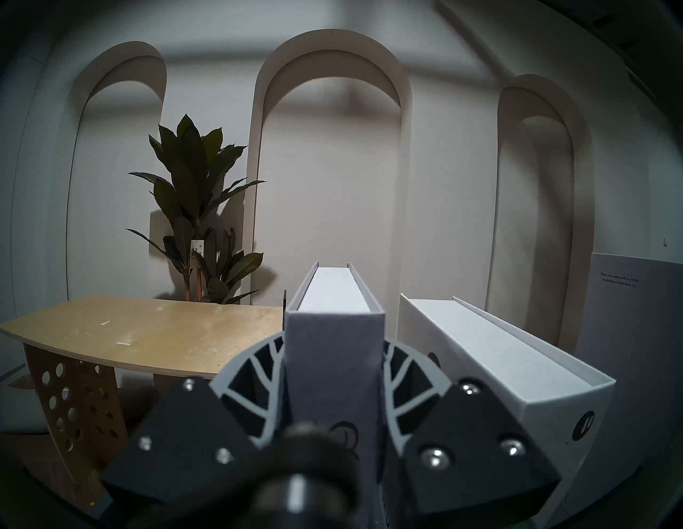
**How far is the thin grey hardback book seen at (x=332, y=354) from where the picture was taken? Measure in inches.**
3.7 inches.

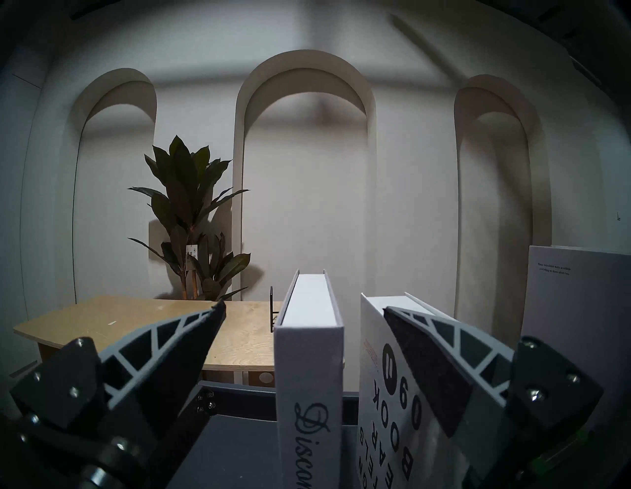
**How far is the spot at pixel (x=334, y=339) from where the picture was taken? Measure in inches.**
3.9 inches.

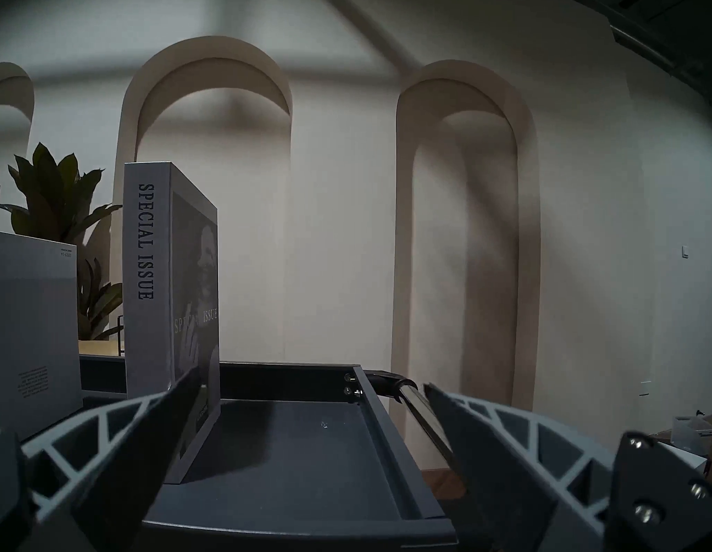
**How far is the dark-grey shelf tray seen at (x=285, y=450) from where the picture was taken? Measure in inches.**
12.8 inches.

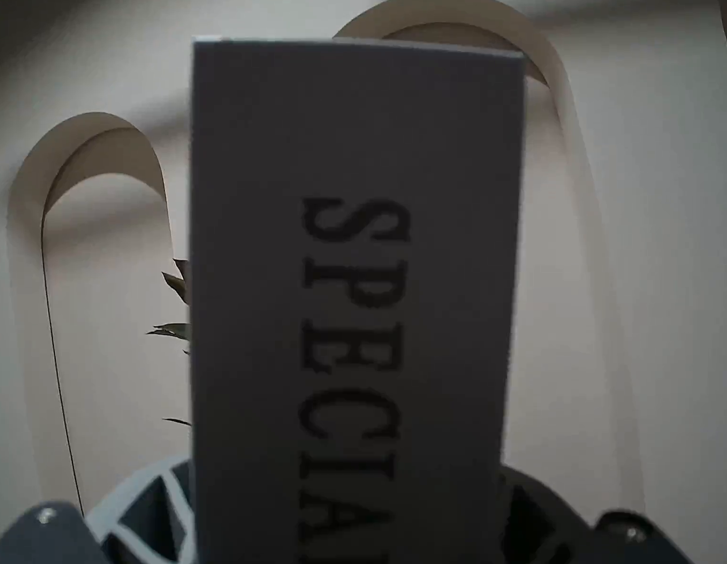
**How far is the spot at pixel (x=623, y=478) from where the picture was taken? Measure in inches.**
51.6 inches.

